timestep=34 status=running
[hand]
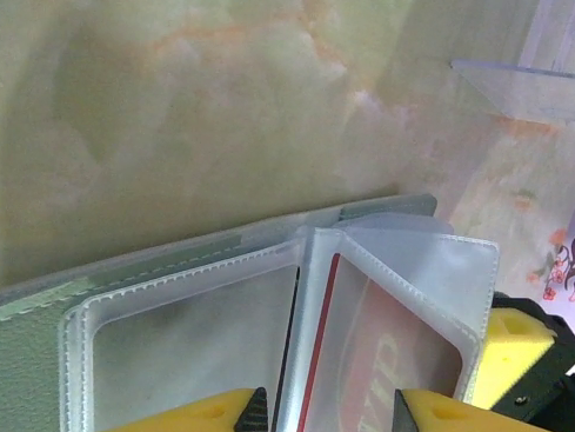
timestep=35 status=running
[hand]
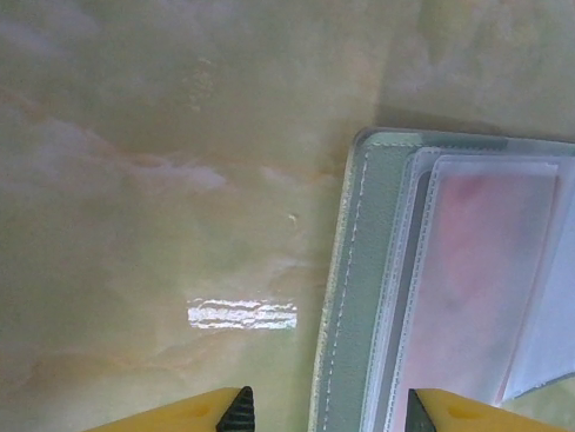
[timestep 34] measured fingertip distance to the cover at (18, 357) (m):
0.06
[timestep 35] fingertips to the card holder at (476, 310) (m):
0.07
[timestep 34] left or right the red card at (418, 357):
right
